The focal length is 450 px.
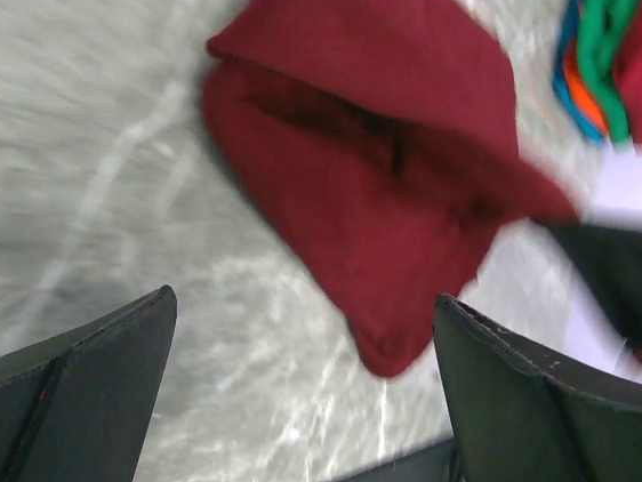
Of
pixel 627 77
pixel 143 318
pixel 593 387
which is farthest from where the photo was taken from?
pixel 627 77

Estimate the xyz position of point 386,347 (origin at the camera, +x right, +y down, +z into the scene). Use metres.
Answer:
(0.048, 0.079, 0.328)

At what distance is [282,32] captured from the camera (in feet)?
0.64

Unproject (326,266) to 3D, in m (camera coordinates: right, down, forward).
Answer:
(0.003, 0.017, 0.289)

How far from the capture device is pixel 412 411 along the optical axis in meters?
0.42

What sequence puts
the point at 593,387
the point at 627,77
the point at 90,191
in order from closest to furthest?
the point at 593,387, the point at 90,191, the point at 627,77

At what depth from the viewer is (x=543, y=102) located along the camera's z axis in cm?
52.2

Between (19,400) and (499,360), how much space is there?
8.9 cm

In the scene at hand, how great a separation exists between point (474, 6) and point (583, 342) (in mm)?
609

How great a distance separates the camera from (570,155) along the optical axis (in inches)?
24.48

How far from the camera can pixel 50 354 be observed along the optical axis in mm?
89

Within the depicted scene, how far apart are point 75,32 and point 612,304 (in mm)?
288

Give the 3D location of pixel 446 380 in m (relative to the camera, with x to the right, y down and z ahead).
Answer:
(0.037, 0.041, 0.131)

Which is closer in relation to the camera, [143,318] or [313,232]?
[143,318]

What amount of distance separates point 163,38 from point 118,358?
6.15 inches

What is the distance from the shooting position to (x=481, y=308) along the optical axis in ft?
1.62

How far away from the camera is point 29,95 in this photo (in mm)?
171

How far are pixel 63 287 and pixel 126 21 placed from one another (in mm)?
117

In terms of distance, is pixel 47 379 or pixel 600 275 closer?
pixel 47 379

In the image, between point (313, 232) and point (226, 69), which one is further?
point (313, 232)

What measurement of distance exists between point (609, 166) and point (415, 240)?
60.8 centimetres

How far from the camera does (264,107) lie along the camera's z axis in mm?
224

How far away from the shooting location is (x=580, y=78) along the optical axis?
1.655 feet
